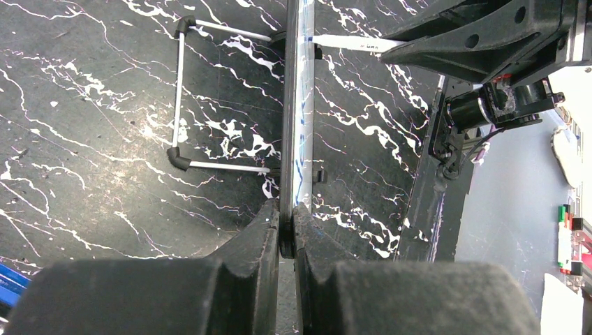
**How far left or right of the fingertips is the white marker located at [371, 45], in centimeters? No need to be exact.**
7 centimeters to the right.

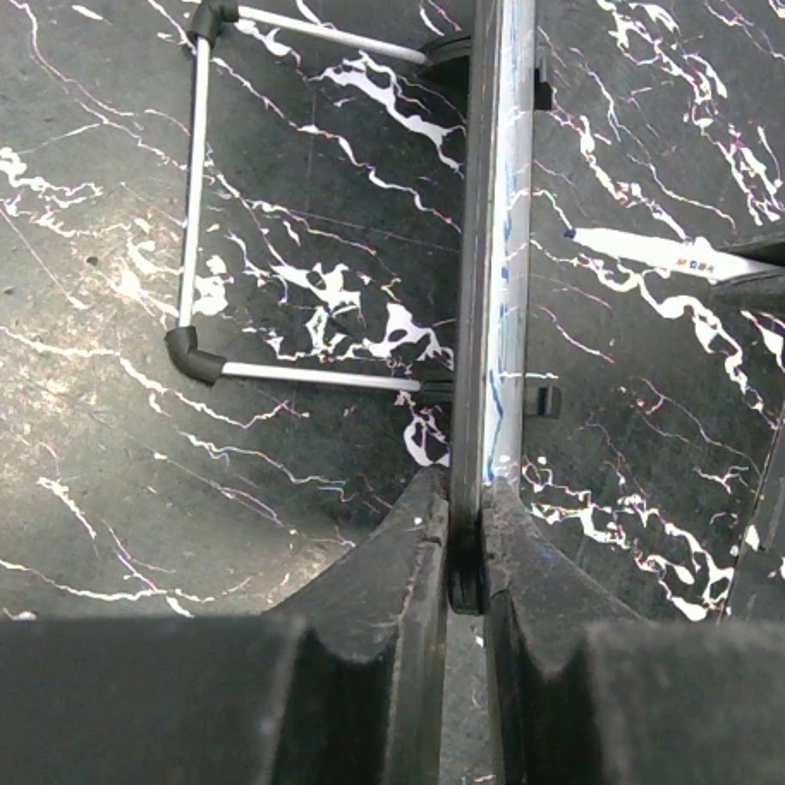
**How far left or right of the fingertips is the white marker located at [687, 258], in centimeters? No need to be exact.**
8 centimeters to the right.

